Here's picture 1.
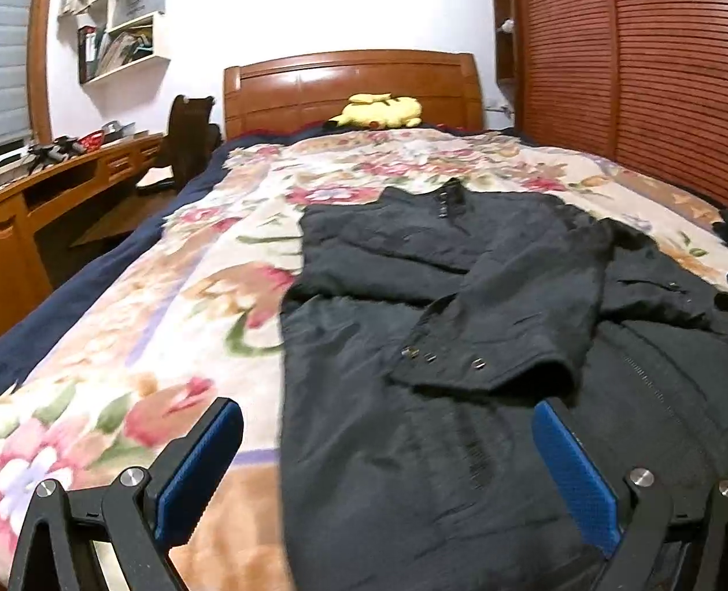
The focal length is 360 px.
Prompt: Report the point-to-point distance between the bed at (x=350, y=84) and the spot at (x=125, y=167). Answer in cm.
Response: About 119.8 centimetres.

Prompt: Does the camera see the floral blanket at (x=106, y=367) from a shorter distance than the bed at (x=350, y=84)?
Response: Yes.

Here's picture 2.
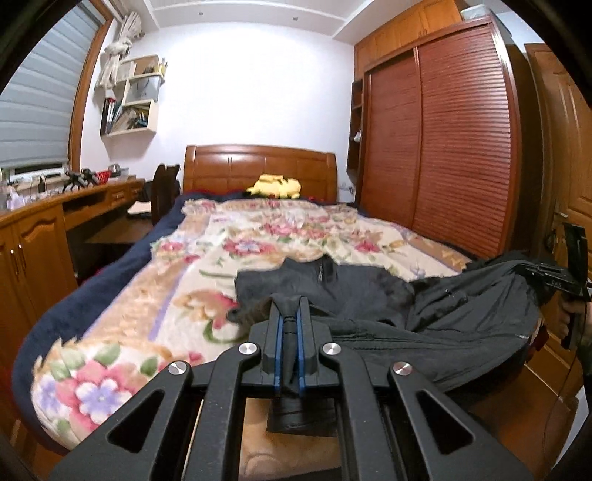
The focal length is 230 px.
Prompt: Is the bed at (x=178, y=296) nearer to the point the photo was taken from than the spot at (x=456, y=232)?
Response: Yes.

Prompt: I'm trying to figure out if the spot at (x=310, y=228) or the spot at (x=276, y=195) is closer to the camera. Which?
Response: The spot at (x=310, y=228).

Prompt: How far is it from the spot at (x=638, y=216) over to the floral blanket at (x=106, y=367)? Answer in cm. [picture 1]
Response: About 91.2 centimetres.

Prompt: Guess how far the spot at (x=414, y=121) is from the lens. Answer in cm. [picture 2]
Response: About 115.6 centimetres.

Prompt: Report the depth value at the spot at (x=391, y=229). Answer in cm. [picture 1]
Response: About 43.9 centimetres.

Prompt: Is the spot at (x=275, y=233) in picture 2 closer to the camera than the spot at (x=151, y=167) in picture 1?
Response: Yes.

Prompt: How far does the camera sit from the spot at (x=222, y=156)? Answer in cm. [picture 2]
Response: About 183.3 centimetres.

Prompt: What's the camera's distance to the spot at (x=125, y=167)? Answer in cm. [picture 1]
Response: About 132.6 centimetres.

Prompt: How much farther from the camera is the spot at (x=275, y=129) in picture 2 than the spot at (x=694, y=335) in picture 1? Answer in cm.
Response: 170.1 centimetres.

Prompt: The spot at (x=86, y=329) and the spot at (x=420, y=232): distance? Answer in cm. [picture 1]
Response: About 45.0 centimetres.

